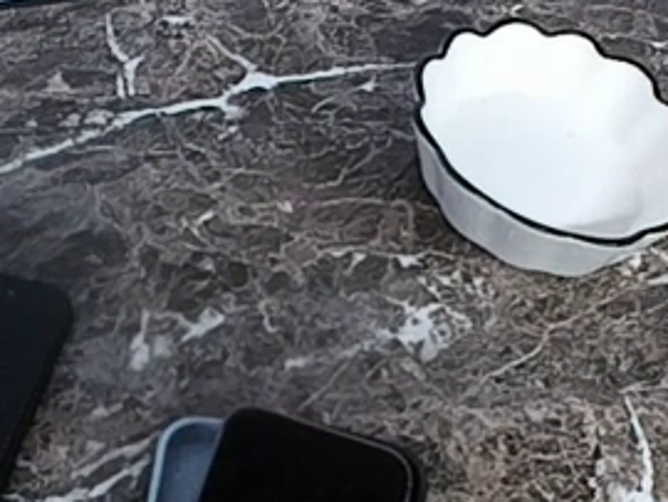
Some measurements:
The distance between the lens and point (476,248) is 38.7cm.
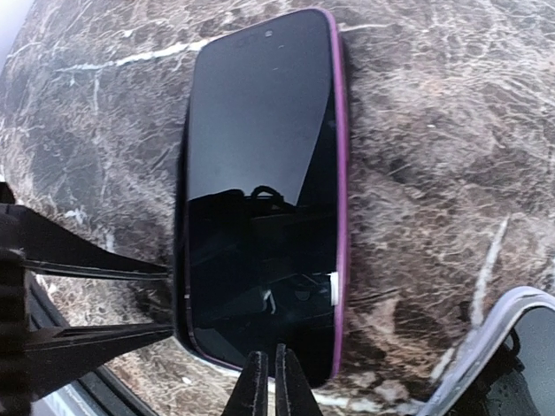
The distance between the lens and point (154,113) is 15.8cm.
